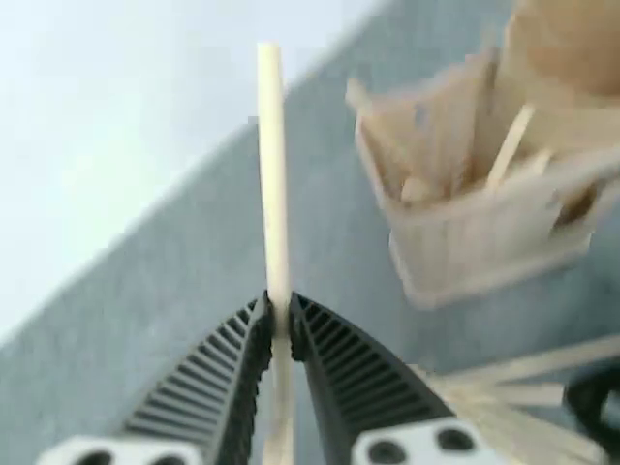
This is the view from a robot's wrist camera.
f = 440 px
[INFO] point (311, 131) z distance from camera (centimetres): 45.4
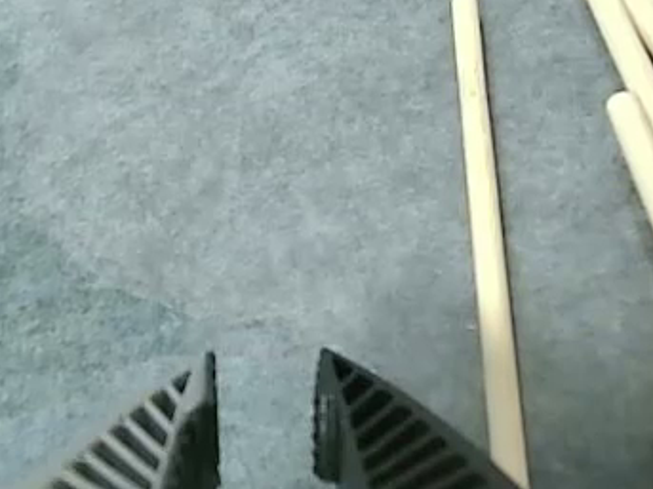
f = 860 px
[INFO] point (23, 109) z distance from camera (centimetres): 22.9
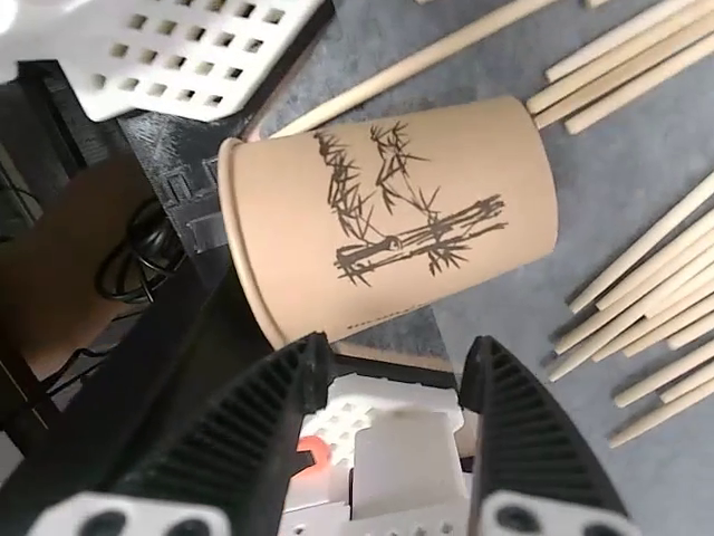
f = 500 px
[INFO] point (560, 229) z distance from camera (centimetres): 19.9
